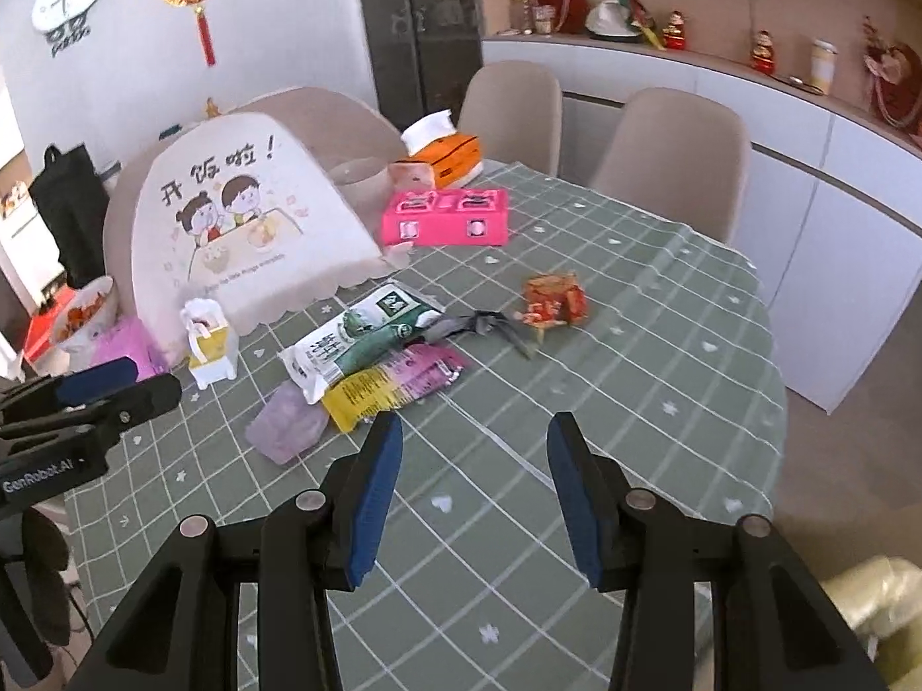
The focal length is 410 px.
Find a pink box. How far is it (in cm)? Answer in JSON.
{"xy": [444, 216], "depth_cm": 53.6}
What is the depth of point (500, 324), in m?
0.414
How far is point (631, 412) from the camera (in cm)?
33.6
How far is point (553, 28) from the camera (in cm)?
123.5
